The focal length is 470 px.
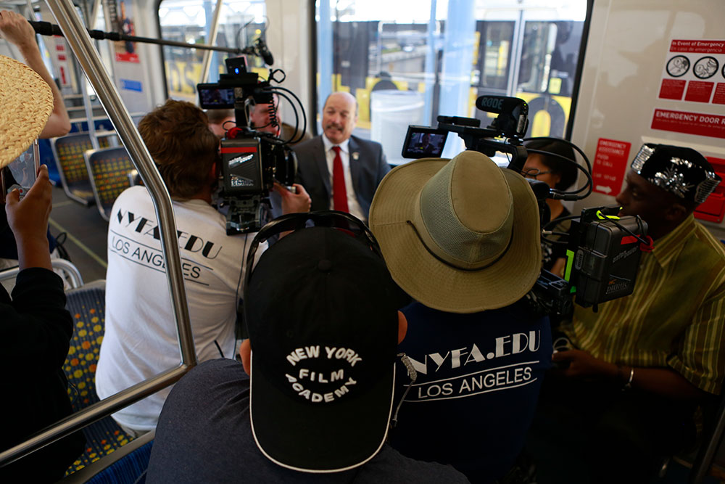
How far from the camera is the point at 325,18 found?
4133mm

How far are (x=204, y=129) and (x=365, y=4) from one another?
2927 mm

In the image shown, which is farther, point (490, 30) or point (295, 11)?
point (295, 11)

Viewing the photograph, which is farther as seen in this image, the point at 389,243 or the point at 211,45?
the point at 211,45

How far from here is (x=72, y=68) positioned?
750 cm

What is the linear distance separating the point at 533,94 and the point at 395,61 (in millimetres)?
1297

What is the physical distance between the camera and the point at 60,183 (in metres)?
6.74

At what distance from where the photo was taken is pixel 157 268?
139 centimetres

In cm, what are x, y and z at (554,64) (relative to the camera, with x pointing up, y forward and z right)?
(112, 300, 121)

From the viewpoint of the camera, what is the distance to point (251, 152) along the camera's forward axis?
1.50 m

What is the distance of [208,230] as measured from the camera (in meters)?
1.44

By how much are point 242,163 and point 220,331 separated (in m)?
0.56

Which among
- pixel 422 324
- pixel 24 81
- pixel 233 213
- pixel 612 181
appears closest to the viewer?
pixel 24 81

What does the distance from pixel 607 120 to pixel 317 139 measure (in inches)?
68.5

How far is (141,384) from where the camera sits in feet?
3.37

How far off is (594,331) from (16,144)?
6.53 feet

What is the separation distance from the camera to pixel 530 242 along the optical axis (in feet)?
4.10

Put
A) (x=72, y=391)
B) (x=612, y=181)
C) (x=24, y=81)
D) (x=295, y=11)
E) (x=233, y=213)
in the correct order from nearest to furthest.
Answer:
(x=24, y=81) < (x=233, y=213) < (x=72, y=391) < (x=612, y=181) < (x=295, y=11)

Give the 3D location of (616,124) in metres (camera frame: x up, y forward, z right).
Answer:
(0.62, 2.49, 1.34)

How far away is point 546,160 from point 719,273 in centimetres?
97

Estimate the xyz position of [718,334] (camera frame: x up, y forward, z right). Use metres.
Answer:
(-0.31, 1.60, 1.20)

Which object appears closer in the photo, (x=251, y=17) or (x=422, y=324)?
(x=422, y=324)

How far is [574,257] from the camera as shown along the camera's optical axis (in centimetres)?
133
